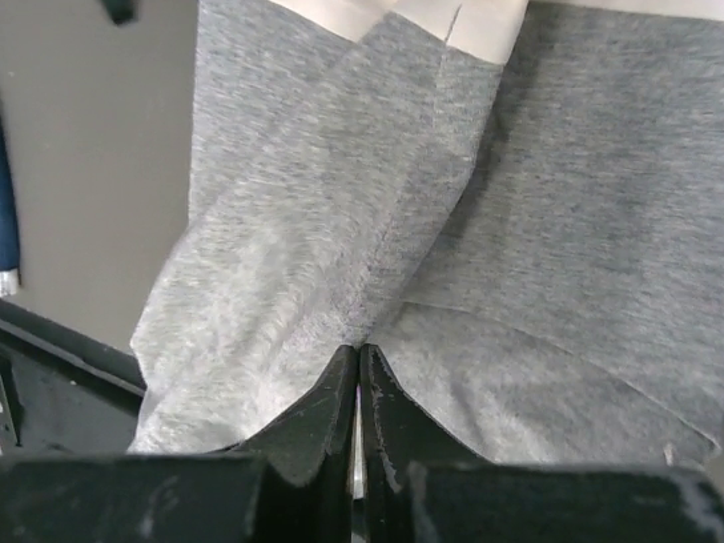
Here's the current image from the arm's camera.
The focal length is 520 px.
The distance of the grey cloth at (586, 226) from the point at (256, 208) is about eleven centimetres.
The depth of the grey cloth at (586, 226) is fourteen centimetres.
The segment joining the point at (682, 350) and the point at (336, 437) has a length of ten centimetres.
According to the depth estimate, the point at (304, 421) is nine centimetres from the camera.
